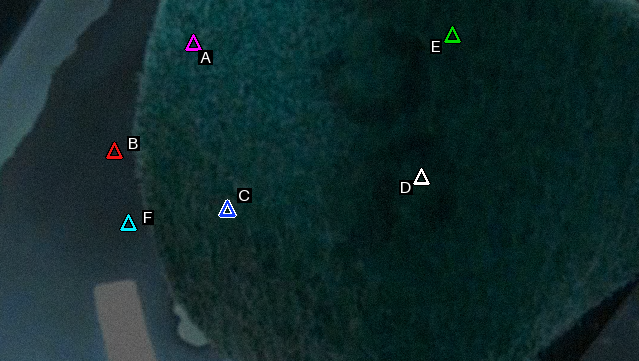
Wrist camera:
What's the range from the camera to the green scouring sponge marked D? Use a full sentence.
The z-distance from the camera to the green scouring sponge marked D is 7.0 cm.
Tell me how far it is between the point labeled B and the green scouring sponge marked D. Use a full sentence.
The 3D distance between the point labeled B and the green scouring sponge marked D comes to 18.1 cm.
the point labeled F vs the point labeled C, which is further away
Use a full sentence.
Given the point labeled F and the point labeled C, the farther one from the lens is the point labeled F.
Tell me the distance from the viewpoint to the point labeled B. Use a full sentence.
From the viewpoint of this photo, the point labeled B is 23.7 cm away.
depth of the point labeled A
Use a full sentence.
The distance between the lens and the point labeled A is 7.8 cm.
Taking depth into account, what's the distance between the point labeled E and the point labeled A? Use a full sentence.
The point labeled A lies at a distance from the point labeled E of about 2.6 cm.
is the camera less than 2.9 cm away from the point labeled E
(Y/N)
N
